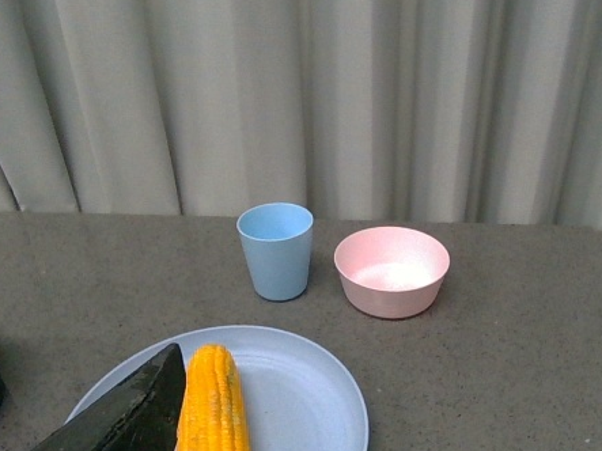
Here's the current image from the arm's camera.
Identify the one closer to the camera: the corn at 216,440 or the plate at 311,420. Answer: corn
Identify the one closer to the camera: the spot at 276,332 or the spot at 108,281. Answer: spot at 276,332
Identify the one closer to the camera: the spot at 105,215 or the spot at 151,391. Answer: spot at 151,391
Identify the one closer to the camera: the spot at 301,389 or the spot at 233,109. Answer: spot at 301,389
